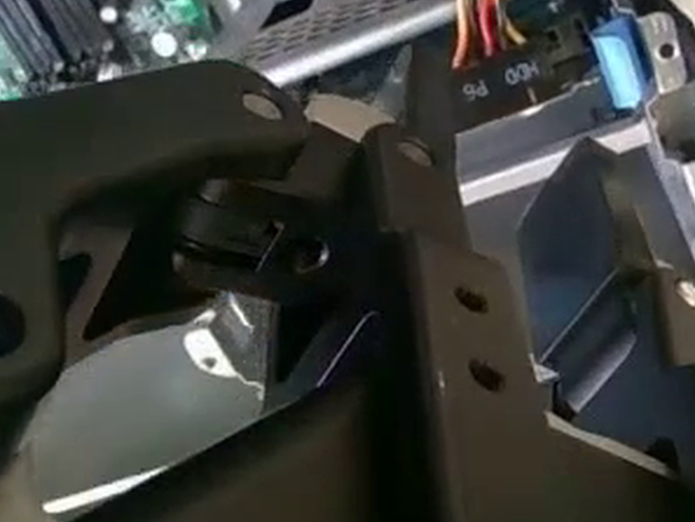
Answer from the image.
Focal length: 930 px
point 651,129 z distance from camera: 0.19 meters
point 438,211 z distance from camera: 0.11 meters
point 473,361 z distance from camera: 0.08 meters
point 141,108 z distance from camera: 0.10 meters
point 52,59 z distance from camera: 0.35 meters
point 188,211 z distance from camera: 0.10 meters
